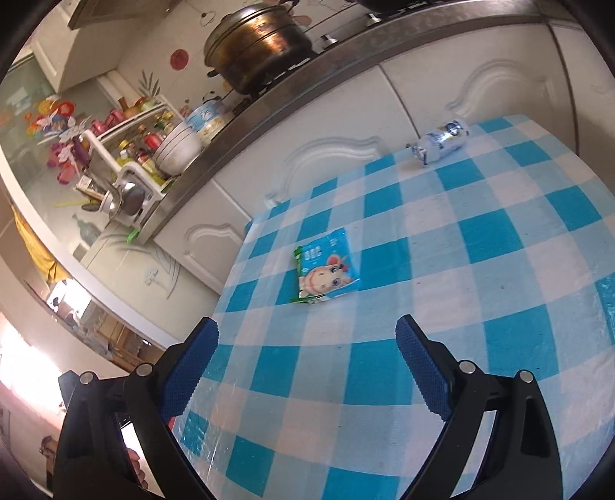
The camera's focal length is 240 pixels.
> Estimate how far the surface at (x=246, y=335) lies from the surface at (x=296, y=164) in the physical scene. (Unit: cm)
32.1
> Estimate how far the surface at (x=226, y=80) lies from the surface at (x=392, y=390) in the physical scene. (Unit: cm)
71.5
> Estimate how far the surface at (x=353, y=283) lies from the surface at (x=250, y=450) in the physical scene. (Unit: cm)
19.9
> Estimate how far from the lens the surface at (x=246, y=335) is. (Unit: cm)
28.7
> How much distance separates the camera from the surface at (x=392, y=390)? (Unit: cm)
14.7
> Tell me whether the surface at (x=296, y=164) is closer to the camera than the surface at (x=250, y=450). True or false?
false
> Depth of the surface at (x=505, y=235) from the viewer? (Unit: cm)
16.1
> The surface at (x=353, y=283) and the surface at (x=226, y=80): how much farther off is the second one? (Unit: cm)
26.0
